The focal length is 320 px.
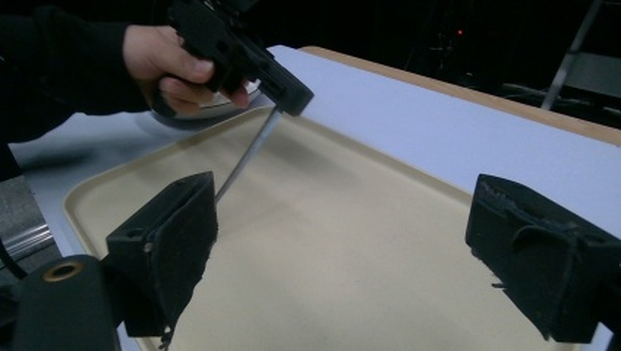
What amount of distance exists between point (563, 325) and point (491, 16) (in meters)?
1.84

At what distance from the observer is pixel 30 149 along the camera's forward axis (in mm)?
378

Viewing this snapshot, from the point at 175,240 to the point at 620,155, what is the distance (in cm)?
47.1

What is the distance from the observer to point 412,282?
227 millimetres

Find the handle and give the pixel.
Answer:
(245, 158)

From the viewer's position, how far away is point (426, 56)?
165.3 centimetres

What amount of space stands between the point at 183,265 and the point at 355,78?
1.680ft

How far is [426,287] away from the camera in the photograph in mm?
224

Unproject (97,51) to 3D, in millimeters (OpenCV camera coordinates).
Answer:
(-180, -105, 268)

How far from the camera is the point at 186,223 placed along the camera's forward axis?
3.10 inches

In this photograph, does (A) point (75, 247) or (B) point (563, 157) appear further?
(B) point (563, 157)

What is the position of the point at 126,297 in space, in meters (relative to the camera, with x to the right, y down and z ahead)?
(-0.039, 0.026, 0.068)

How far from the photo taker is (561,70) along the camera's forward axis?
54.78 inches

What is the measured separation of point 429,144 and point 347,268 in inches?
8.14

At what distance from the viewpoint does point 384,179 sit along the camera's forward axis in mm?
321

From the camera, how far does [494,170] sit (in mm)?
335

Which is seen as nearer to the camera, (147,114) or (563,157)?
(563,157)

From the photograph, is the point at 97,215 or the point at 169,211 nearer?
the point at 169,211
